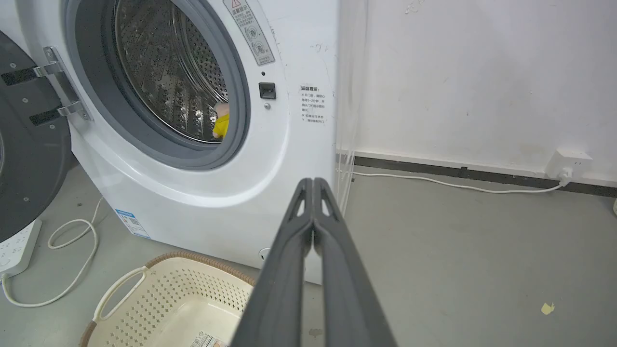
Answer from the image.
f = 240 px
Estimate the camera's range to the wall socket at <568, 163>. (in centimeters) 71.8
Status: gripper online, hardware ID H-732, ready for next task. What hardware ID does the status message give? H-732
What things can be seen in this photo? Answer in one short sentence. There is an open white washing machine, a cream basket, white cables, a power strip, a wall socket and a dark gripper.
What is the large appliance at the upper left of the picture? A front-loading washing machine
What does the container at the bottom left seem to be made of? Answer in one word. Plastic
how far away is the wall socket at <568, 163> from the gasket at <239, 122>
(in centimeters) 101.4
Depth reading at the gasket at <239, 122>, in centimeters? 36.5
